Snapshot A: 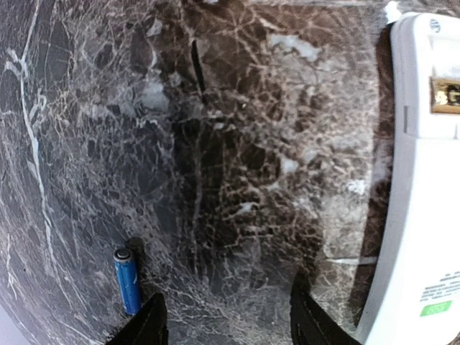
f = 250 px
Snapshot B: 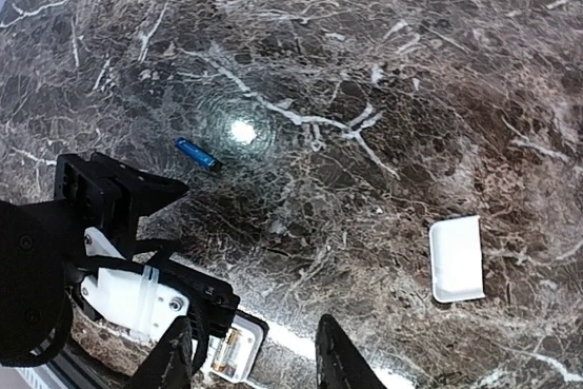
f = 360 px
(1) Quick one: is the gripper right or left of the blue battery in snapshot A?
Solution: right
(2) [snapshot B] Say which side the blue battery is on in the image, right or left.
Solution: left
